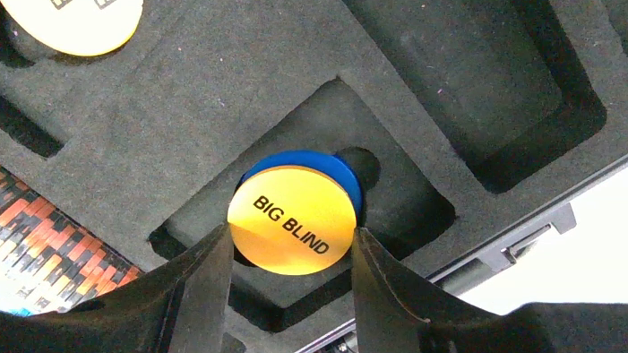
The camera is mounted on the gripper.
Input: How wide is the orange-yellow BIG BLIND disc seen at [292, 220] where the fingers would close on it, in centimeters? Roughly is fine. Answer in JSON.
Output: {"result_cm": 5}
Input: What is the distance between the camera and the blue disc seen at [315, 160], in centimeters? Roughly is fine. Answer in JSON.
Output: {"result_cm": 13}
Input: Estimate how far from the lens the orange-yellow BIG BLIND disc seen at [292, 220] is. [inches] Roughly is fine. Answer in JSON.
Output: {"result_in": 6}
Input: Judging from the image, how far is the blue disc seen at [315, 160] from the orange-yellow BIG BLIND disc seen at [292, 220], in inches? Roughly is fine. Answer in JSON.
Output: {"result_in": 1}
